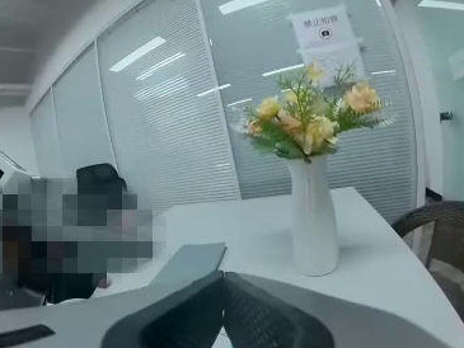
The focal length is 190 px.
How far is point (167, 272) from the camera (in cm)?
43.4
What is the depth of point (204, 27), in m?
1.037
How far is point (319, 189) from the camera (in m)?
0.308
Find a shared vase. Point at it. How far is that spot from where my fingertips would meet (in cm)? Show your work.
Where the fingertips would meet: at (215, 265), depth ≈ 10.7 cm
Shared vase: at (315, 219), depth ≈ 31.3 cm
Ahead = object depth - fingertip depth = 31.3 - 10.7 = 20.6 cm
Right of the fingertips ≈ 16.1 cm
Down from the fingertips ≈ 2.3 cm
Straight-line distance = sqrt(ahead^2 + right^2 + down^2) = sqrt(20.6^2 + 16.1^2 + 2.3^2) = 26.2 cm
